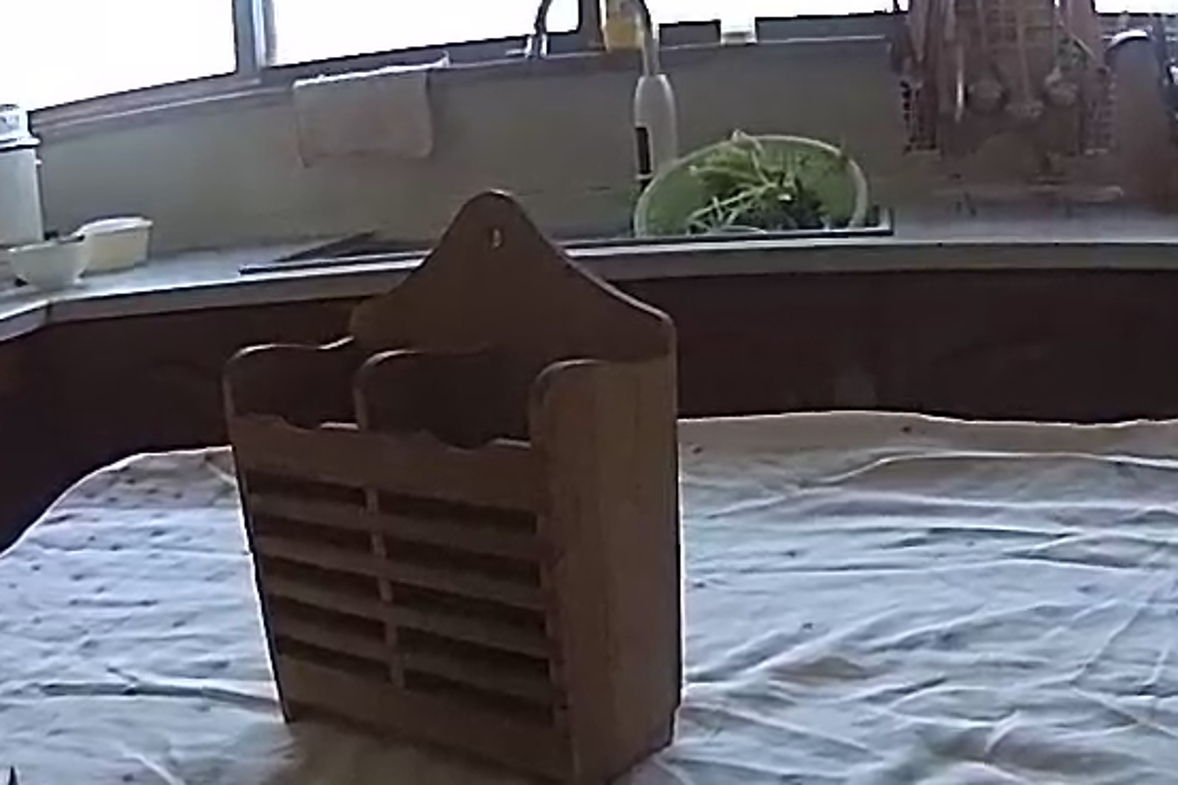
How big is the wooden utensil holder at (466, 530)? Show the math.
Real span ≈ 18.8 cm
Edges: (447, 225), (459, 761)
Span in the image = √((459 − 447)² + (761 − 225)²) = 536 px
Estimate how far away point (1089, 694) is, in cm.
45.3
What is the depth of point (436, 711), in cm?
43.1
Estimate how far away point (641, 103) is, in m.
1.79
